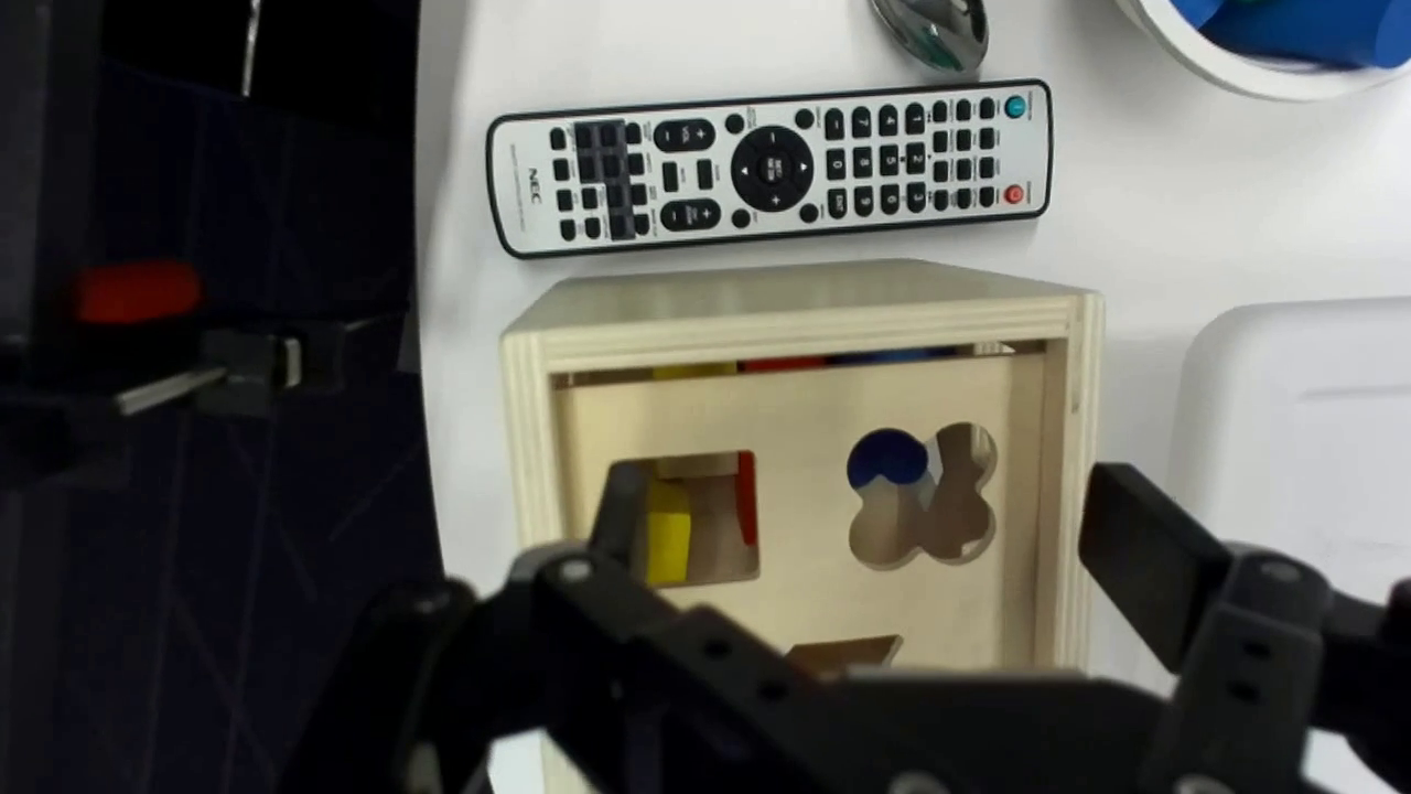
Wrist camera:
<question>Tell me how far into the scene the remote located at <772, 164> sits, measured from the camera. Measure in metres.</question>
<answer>The z-distance from the camera to the remote located at <772, 164> is 0.282 m.</answer>
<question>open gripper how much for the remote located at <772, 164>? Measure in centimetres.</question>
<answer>In reality, the remote located at <772, 164> is 4.7 cm wide.</answer>
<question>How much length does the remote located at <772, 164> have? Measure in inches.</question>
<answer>The object referred to as the remote located at <772, 164> is roughly 8.0 in long.</answer>
